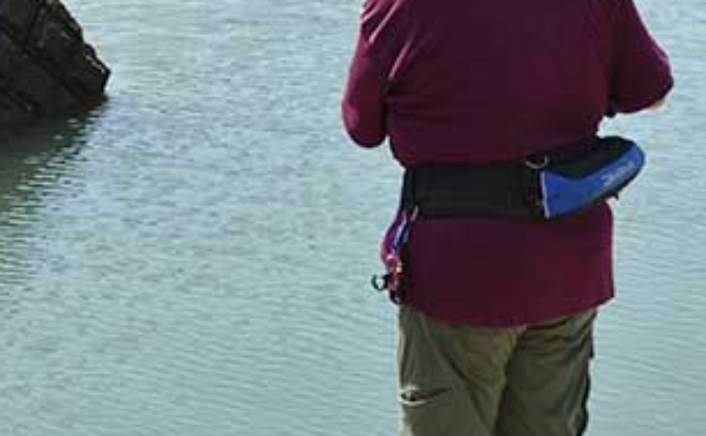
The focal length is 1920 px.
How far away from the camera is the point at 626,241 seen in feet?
23.3

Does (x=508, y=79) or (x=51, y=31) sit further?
(x=51, y=31)

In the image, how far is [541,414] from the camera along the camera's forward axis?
10.6 ft

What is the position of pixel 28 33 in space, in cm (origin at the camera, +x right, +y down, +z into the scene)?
(-139, -79, 813)

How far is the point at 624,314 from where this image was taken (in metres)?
6.43

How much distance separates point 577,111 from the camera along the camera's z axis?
3.15 m

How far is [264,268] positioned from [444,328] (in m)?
3.68

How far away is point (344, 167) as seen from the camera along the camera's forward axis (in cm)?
779

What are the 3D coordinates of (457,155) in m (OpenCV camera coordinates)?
(0.17, -0.10, 3.10)

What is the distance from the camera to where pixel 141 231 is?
711 centimetres

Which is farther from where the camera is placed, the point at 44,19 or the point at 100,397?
the point at 44,19

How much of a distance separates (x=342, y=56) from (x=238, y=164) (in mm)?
1672

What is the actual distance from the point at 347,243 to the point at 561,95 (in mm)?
3919

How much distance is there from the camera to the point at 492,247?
308 centimetres

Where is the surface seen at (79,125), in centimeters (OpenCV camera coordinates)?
(-118, -40, 824)

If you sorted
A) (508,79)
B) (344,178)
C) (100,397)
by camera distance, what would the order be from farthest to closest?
(344,178)
(100,397)
(508,79)

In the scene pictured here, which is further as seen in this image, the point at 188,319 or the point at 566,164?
the point at 188,319

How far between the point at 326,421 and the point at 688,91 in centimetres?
391

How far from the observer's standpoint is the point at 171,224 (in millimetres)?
7161

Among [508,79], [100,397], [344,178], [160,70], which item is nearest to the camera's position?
[508,79]

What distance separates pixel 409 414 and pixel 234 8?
724 centimetres

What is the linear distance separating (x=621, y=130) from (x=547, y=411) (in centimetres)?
503

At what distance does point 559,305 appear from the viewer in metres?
3.11
